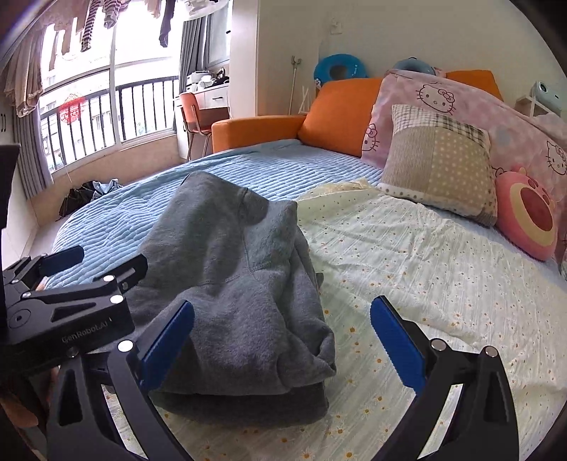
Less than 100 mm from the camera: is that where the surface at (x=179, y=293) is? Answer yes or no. No
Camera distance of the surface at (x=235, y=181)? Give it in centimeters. Around 59.0 cm
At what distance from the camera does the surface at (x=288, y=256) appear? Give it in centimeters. Around 22.2 cm
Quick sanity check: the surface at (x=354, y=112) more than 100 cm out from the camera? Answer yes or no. No
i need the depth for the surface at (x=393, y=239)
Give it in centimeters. Around 37.5 cm
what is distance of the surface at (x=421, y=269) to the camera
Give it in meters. Around 0.307 m
